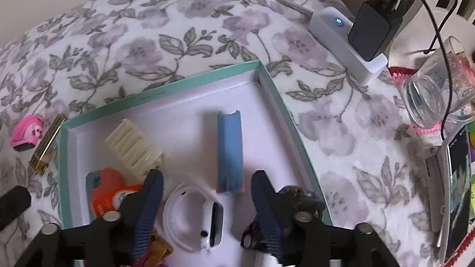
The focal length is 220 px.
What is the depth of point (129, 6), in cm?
33.8
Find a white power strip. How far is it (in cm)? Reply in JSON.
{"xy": [345, 46], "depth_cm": 21.5}
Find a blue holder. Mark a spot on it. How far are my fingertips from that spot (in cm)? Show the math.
Where the fingertips would meet: at (206, 177), depth ≈ 12.9 cm
Blue holder: at (230, 151), depth ≈ 16.0 cm
Ahead = object depth - fingertip depth = 16.0 - 12.9 = 3.1 cm
Right of the fingertips ≈ 1.7 cm
Down from the fingertips ≈ -1.1 cm
Straight-line distance = √(ahead² + right² + down²) = √(3.1² + 1.7² + (-1.1)²) = 3.7 cm
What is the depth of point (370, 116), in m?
0.198
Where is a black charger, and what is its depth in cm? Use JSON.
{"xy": [374, 30], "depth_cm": 16.3}
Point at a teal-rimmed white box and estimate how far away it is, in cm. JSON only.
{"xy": [162, 89], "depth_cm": 21.3}
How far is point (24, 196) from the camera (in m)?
0.111
